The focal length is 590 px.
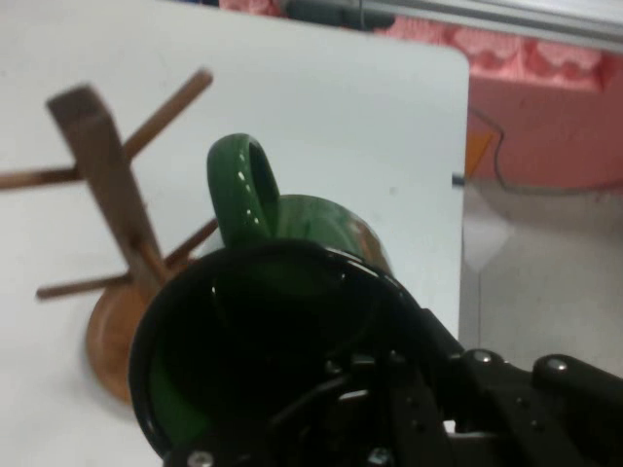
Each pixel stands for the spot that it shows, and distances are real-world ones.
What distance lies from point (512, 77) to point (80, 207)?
82.7cm

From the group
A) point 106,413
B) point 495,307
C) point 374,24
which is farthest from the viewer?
point 495,307

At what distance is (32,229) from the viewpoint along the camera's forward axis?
57.7cm

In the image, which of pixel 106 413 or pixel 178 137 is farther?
pixel 178 137

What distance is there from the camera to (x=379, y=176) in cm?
64.1

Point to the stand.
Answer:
[102,165]

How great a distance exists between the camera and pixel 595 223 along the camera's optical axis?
1377mm

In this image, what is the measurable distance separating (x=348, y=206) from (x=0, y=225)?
13.54 inches

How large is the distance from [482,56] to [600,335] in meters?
0.63

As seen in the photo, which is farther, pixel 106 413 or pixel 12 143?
pixel 12 143

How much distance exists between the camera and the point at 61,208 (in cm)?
59.0

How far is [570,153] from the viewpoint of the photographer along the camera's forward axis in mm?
1262

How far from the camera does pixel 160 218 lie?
0.59 metres

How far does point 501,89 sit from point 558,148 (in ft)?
0.74

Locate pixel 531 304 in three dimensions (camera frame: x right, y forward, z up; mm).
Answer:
(467, 1265, -153)

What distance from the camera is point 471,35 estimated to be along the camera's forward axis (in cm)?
108.7

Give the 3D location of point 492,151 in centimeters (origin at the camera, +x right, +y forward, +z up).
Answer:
(39.1, 128.5, 17.7)

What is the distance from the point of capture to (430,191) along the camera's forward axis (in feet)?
2.09
